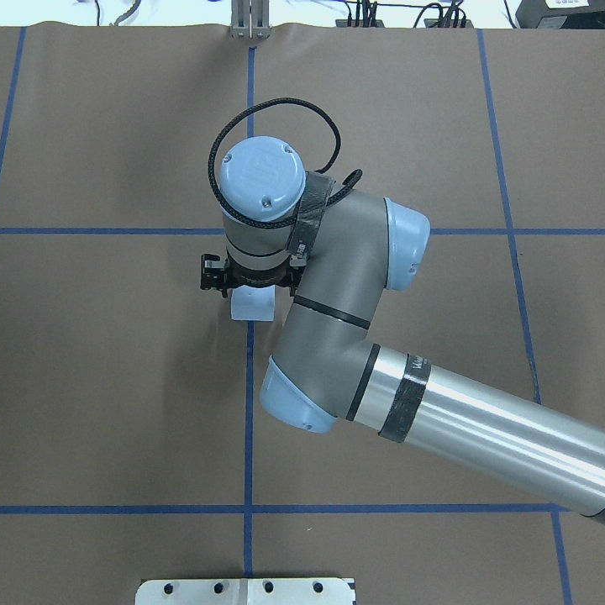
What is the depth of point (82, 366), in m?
0.821
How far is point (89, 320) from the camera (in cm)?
85.0
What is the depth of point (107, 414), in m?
0.796
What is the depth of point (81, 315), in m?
0.851
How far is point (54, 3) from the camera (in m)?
1.197
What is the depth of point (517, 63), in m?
1.021
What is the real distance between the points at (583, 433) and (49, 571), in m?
0.627
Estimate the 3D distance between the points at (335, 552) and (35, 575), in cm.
37.4
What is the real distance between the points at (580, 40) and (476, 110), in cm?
24.9
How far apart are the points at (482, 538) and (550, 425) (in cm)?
33.2
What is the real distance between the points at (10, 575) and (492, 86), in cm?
103.6
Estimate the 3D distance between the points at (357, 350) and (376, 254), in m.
0.087
